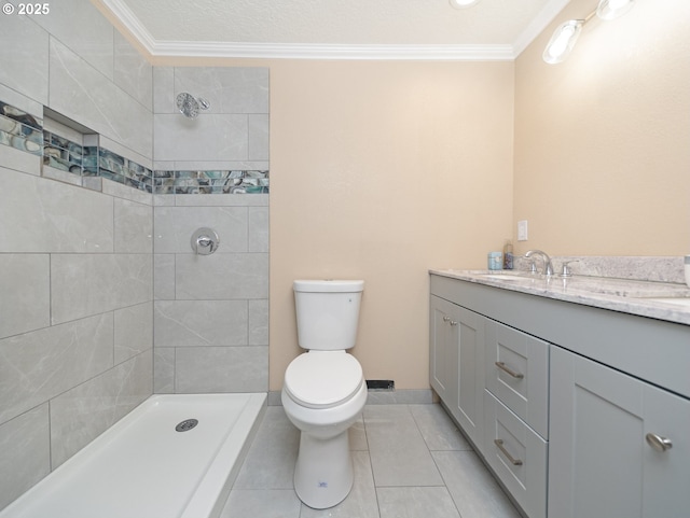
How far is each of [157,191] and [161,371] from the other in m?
1.10

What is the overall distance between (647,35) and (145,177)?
7.80ft

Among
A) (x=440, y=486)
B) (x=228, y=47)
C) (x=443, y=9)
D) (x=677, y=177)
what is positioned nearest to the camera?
(x=677, y=177)

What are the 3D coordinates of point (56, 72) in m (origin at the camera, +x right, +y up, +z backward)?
(-1.14, 0.74, -1.11)

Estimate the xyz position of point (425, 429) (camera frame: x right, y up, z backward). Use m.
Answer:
(0.44, -0.93, -1.54)

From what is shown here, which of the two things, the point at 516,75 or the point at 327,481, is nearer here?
the point at 327,481

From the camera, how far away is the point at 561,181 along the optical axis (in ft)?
4.62

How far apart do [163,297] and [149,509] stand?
3.46 ft

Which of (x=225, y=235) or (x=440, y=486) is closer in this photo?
(x=440, y=486)

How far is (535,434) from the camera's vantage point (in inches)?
34.0

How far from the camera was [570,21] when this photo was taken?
1.21m

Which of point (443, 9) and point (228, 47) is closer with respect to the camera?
point (443, 9)

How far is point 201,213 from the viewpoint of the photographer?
1720mm

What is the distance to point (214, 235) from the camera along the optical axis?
1.72 meters

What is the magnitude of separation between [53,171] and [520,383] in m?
1.96

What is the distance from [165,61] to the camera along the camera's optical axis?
1713 mm

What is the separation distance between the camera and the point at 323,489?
1.09m

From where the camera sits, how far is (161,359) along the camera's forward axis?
1709 millimetres

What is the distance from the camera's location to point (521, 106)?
67.2 inches

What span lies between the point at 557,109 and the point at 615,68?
0.95 ft

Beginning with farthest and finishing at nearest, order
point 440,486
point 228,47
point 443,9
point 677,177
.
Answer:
1. point 228,47
2. point 443,9
3. point 440,486
4. point 677,177

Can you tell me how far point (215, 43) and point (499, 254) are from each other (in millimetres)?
2142

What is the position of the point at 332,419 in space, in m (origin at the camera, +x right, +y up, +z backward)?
(-0.04, -0.57, -1.00)
